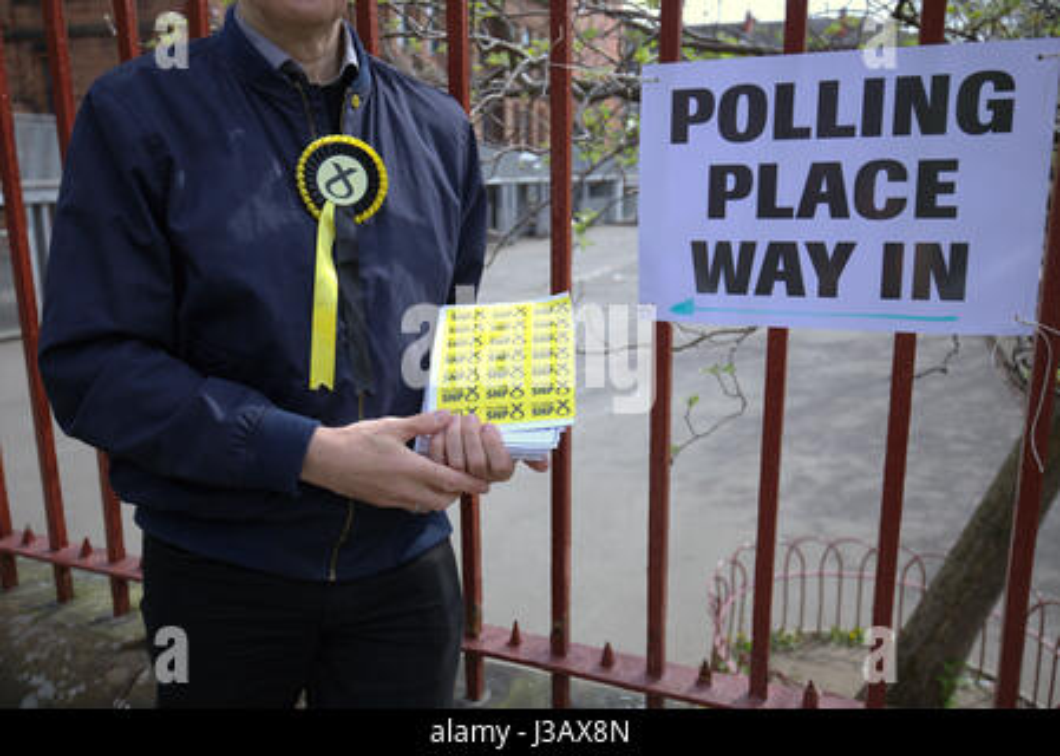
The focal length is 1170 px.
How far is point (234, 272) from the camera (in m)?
1.301
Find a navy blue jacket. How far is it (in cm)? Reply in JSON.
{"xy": [241, 298], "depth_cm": 131.6}
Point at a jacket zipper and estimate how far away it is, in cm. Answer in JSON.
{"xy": [348, 518], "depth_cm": 142.1}
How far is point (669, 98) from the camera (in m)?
1.561
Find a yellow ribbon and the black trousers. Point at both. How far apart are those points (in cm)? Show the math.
Yellow ribbon: pixel (324, 305), depth: about 134.8 cm
Black trousers: pixel (303, 634), depth: about 143.2 cm
Offset across the image: about 39.7 cm
Depth offset = 143.2 - 134.8 = 8.4 cm
Distance = sqrt(offset across the image^2 + depth offset^2) = sqrt(39.7^2 + 8.4^2) = 40.6 cm
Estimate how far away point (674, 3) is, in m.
1.556
